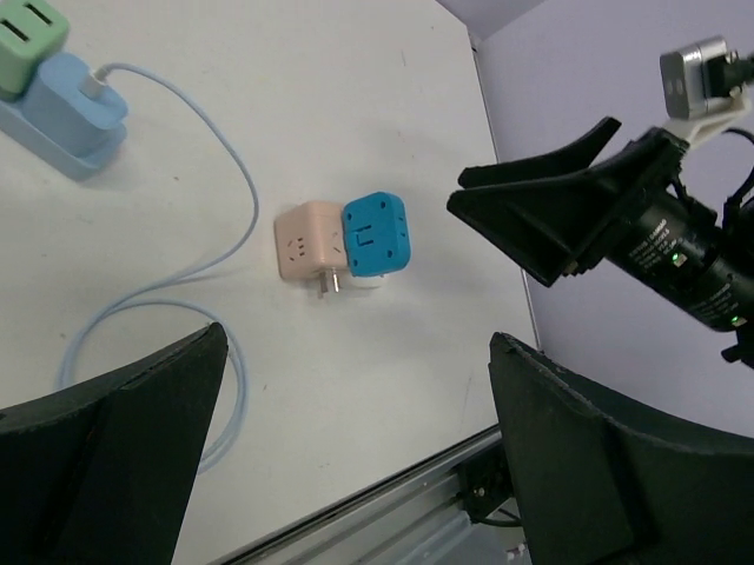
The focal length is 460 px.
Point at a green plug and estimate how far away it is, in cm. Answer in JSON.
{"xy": [32, 28], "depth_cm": 23.4}
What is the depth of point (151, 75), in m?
0.355
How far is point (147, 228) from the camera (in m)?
0.331
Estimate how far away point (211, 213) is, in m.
0.372
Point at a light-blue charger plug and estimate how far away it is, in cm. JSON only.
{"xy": [74, 130], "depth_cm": 26.0}
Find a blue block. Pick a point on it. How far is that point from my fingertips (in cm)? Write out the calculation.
Where the fingertips would meet: at (356, 340), depth ≈ 14.9 cm
Blue block: at (375, 226), depth ≈ 37.4 cm
Ahead = object depth − fingertip depth = 37.4 − 14.9 = 22.5 cm
Right of the fingertips ≈ 0.6 cm
Down from the fingertips ≈ -6.5 cm
Straight-line distance = √(ahead² + right² + down²) = √(22.5² + 0.6² + (-6.5)²) = 23.4 cm
